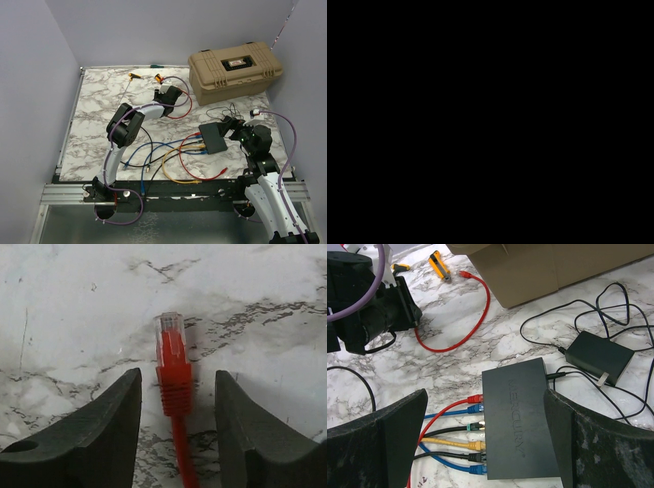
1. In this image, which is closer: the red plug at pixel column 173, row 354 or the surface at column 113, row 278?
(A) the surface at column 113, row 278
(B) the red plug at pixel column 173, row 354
B
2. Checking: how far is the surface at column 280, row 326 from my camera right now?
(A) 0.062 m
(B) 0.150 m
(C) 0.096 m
B
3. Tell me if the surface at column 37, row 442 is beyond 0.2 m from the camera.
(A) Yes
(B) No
B
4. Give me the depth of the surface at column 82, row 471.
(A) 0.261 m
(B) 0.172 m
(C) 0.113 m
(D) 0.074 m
D
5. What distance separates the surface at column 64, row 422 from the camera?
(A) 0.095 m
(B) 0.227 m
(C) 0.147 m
A
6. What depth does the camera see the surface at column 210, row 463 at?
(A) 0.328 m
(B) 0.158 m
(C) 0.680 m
B
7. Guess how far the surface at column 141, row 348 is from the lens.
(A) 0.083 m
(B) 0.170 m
B
